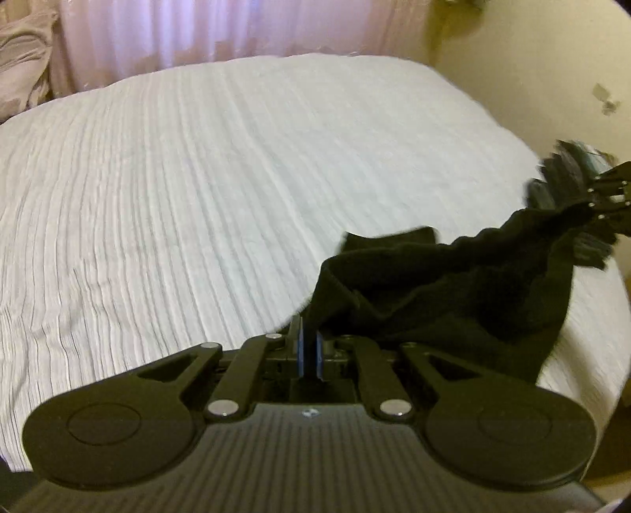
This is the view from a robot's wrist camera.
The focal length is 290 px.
Estimate the true distance between the spot at [159, 253] and the spot at [370, 180]. In inches, please. Round it.
15 inches

How much distance separates the camera from the spot at [228, 285] in inches? Round it.
14 inches

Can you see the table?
No

At which pixel can you see the white ribbed cover, and how far away, in inches? Answer "skip" if you can't see it.
[217, 189], 18 inches

